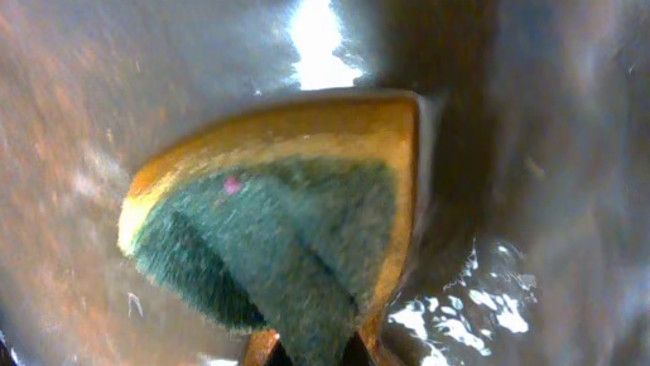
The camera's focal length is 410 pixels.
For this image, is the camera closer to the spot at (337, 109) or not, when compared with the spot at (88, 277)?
yes
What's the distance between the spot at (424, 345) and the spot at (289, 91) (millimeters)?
64 millimeters
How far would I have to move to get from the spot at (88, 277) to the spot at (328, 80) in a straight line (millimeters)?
78 millimeters
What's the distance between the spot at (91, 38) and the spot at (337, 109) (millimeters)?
48 millimeters
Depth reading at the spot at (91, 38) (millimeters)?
77 millimeters
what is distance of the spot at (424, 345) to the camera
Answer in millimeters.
93 millimeters
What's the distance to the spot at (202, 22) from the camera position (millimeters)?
75 millimeters
